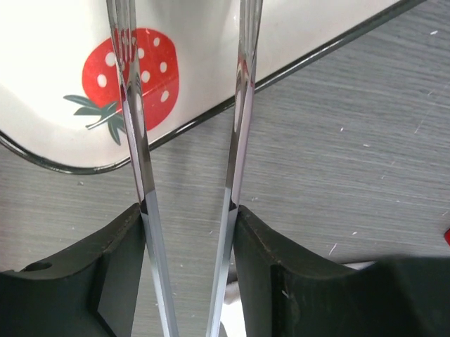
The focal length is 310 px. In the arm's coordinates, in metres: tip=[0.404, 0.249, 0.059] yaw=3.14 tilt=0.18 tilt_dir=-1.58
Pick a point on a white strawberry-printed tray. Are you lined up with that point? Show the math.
White strawberry-printed tray: at (14, 57)
Where the gripper would land: (188, 154)
Gap right in the image ≈ -0.079 m
Gap up in the image ≈ 0.061 m
Image right, in the arm's axes = (cos(yaw), sin(yaw)) = (cos(3.14), sin(3.14)) = (-1.000, 0.002)
Image up, in the arm's axes = (-sin(yaw), cos(yaw)) = (-0.002, -1.000)
Move = gap right × image right + gap up × image up = -0.079 × (-1.000, 0.002) + 0.061 × (-0.002, -1.000) = (0.079, -0.061) m
Goal = tip + move = (0.404, 0.249) + (0.079, -0.061) = (0.483, 0.188) m
Length of the move = √(0.079² + (-0.061)²) = 0.100 m
Lined up (within 0.02 m)? 0.100 ≥ 0.02, so no
